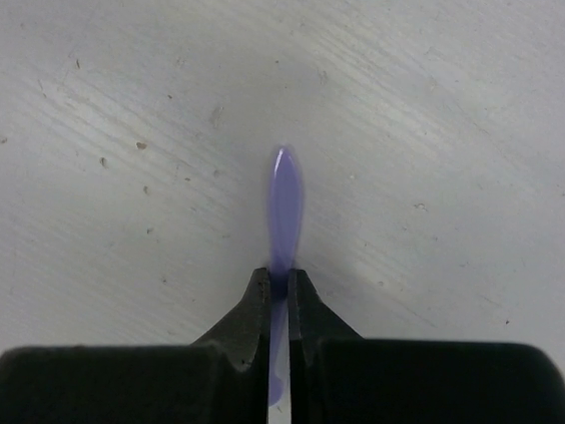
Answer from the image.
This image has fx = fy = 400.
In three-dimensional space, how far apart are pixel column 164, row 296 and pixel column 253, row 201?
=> 2 inches
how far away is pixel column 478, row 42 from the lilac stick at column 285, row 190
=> 3 inches
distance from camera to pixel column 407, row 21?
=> 5 inches
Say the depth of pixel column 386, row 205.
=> 6 inches
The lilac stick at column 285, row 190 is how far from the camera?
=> 6 inches
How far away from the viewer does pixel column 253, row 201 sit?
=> 6 inches
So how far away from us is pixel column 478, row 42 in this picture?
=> 5 inches
